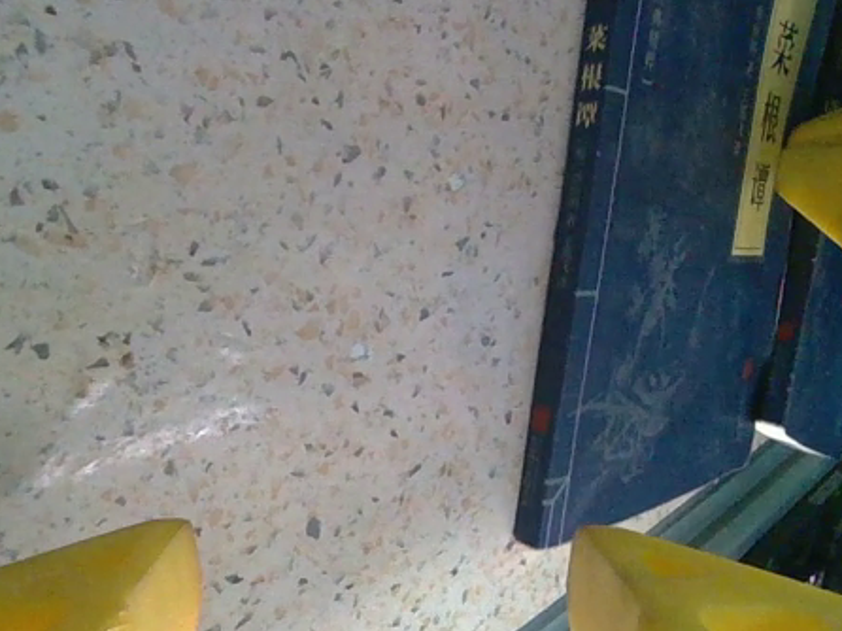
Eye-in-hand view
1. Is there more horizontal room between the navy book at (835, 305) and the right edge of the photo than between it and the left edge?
No
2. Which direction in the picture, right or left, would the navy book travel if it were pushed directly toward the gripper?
Left
